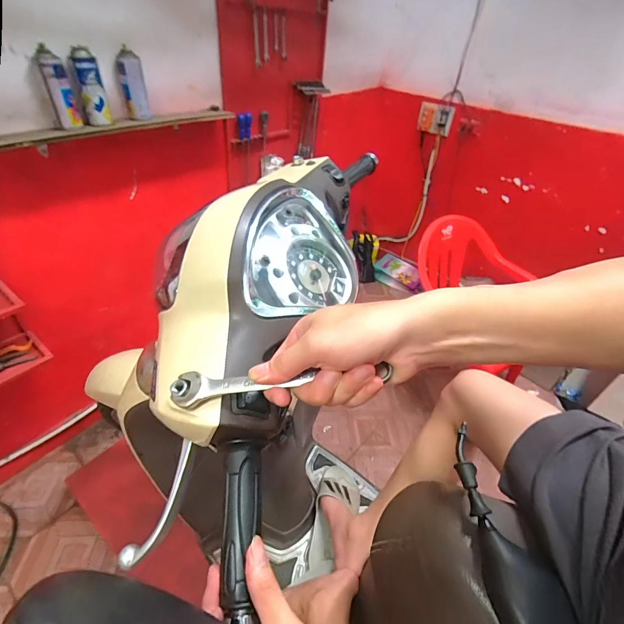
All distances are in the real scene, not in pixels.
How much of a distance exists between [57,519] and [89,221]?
3.454 ft

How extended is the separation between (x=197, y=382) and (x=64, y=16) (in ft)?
3.981

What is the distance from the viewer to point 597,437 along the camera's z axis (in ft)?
1.493

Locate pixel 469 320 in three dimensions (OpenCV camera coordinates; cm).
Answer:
(11.2, 0.6, 25.2)

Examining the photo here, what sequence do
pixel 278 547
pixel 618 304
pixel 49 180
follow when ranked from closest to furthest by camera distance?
pixel 618 304 < pixel 278 547 < pixel 49 180

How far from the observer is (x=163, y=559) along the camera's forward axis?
100.8cm

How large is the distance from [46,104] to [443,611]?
4.590 ft

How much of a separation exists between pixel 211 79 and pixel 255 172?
1.333ft

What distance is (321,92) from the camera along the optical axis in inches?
67.68

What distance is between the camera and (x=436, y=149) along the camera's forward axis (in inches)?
83.60

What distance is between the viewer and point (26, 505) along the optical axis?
1253 mm

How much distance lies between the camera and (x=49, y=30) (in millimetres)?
938

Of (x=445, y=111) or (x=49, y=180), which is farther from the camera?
(x=445, y=111)

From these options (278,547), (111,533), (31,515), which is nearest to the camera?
(278,547)

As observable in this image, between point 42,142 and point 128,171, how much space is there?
264 mm

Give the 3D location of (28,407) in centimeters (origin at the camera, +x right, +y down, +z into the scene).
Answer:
(-104.6, 35.1, 131.1)

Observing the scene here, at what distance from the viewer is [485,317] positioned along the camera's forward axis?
0.829 feet

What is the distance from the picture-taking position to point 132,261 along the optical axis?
1.434 meters

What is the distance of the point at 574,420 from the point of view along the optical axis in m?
0.489

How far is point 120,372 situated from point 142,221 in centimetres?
76.6

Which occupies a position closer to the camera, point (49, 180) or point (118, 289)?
point (49, 180)

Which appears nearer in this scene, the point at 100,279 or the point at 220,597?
the point at 220,597

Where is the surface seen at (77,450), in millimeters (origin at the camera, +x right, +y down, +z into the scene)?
(-927, 548, 1402)
